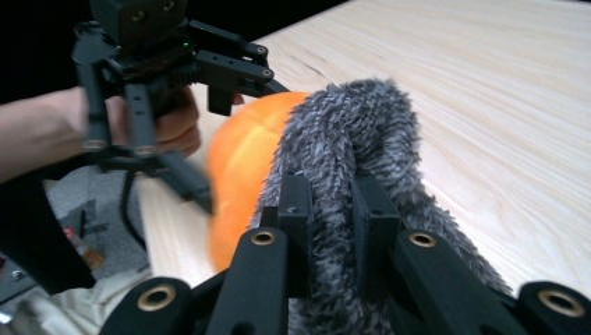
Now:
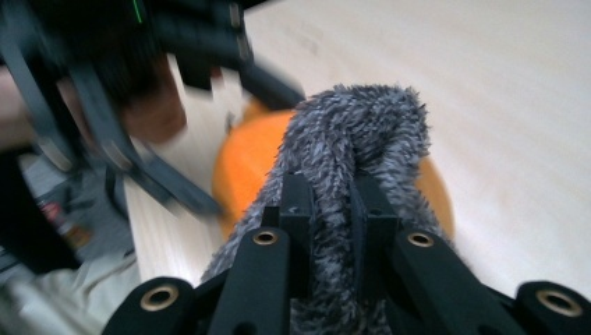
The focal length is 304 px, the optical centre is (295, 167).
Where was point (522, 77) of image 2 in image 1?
[514, 97]
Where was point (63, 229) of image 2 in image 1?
[79, 251]
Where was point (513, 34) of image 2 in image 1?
[505, 57]
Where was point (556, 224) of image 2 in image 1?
[550, 232]
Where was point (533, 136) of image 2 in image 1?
[526, 151]
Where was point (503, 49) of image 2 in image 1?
[497, 71]
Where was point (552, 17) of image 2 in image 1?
[542, 41]
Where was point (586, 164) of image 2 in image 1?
[577, 176]
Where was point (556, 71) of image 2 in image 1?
[547, 91]
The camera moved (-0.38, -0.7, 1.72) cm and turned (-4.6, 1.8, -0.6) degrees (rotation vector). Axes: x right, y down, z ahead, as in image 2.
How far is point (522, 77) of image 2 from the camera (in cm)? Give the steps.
Match in image 1: (514, 97)
Lens distortion: small
Corrected for the turn = (514, 97) rotated by (4.6, -1.8, 0.6) degrees = (505, 75)
Disparity in x = 505 - 522 = -17 px
Pixels from centre = 505 - 295 = 210 px
Depth = (focal length * move right - pixels from centre * move ahead) / disparity = (304 * (-0.38) - 210 * 1.72) / (-17) = (-115.52 - 361.2) / (-17) = -476.72 / (-17) = 28.0 cm
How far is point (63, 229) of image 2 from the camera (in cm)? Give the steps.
Match in image 1: (79, 251)
Lens distortion: small
Corrected for the turn = (79, 251) rotated by (4.6, -1.8, 0.6) degrees = (68, 225)
Disparity in x = 68 - 63 = 5 px, too small to triangulate
Depth ~ 108.7 cm
